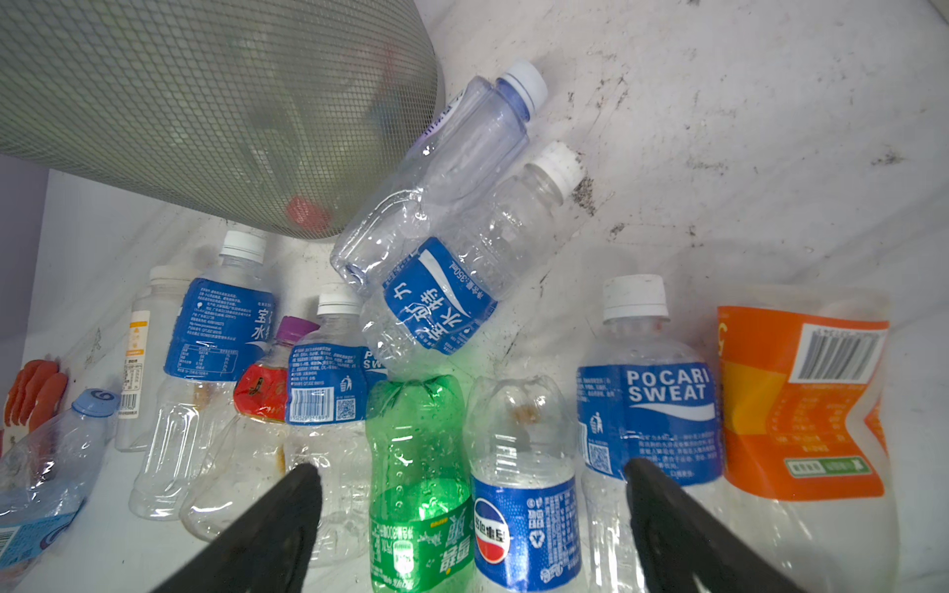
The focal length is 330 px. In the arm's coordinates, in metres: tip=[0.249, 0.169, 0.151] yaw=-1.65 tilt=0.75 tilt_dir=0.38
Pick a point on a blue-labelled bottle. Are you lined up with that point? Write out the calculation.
Blue-labelled bottle: pixel (647, 398)
Going straight down, the gripper lands at: (525, 424)
Gap right in the image ≈ 0.055 m
Gap up in the image ≈ 0.013 m
Image right, in the arm's axes = (cos(yaw), sin(yaw)) = (cos(-1.65), sin(-1.65)) = (-0.079, -0.997)
Image up, in the arm's axes = (-sin(yaw), cos(yaw)) = (0.997, -0.079)
Move = gap right × image right + gap up × image up = 0.055 × (-0.079, -0.997) + 0.013 × (0.997, -0.079) = (0.009, -0.056) m
Goal = tip + move = (0.249, 0.169) + (0.009, -0.056) = (0.258, 0.113) m
Distance to move = √(0.009² + (-0.056)²) = 0.057 m
Lined up (within 0.02 m)? 0.057 ≥ 0.02, so no
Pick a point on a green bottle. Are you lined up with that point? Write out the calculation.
Green bottle: pixel (420, 509)
Going straight down, the gripper lands at: (525, 424)
Gap right in the image ≈ -0.059 m
Gap up in the image ≈ -0.044 m
Image right, in the arm's axes = (cos(yaw), sin(yaw)) = (cos(-1.65), sin(-1.65)) = (-0.079, -0.997)
Image up, in the arm's axes = (-sin(yaw), cos(yaw)) = (0.997, -0.079)
Move = gap right × image right + gap up × image up = -0.059 × (-0.079, -0.997) + (-0.044) × (0.997, -0.079) = (-0.039, 0.062) m
Goal = tip + move = (0.249, 0.169) + (-0.039, 0.062) = (0.210, 0.231) m
Distance to move = √((-0.039)² + 0.062²) = 0.073 m
Lined up (within 0.02 m)? 0.073 ≥ 0.02, so no
